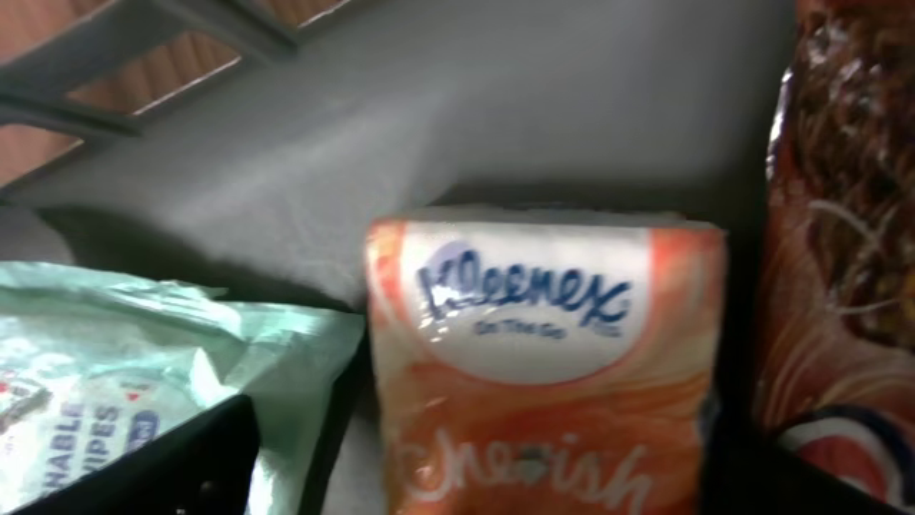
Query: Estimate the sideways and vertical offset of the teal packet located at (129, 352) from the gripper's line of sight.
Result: Left 6.6 cm and up 1.4 cm
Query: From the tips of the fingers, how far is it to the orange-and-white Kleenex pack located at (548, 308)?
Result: 4.0 cm
